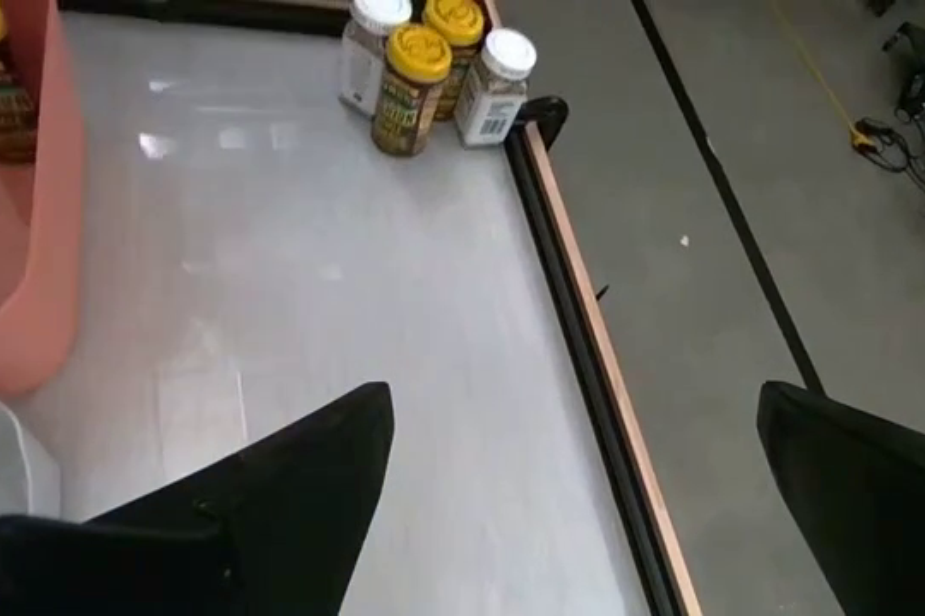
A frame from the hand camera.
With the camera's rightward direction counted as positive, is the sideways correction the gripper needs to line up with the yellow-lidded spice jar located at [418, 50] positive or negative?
negative
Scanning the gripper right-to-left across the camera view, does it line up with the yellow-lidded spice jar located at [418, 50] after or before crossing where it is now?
after
